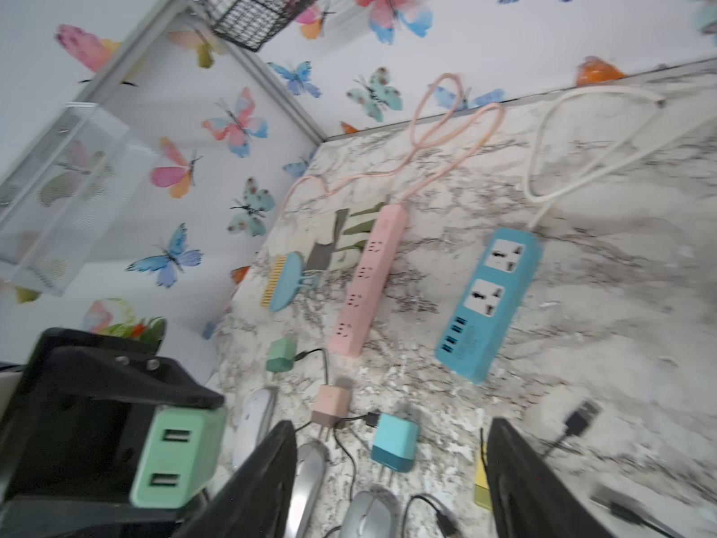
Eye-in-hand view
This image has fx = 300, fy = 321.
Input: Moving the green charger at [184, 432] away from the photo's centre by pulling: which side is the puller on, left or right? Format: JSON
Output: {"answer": "left"}
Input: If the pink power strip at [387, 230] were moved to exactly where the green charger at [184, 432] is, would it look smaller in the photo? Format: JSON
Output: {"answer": "no"}
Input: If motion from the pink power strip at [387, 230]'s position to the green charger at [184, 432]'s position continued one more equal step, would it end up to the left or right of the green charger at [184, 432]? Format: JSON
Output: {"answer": "left"}
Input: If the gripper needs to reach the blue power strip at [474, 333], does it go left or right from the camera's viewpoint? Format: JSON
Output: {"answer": "right"}
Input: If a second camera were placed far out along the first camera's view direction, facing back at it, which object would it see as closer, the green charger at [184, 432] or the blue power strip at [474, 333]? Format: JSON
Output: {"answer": "the blue power strip"}
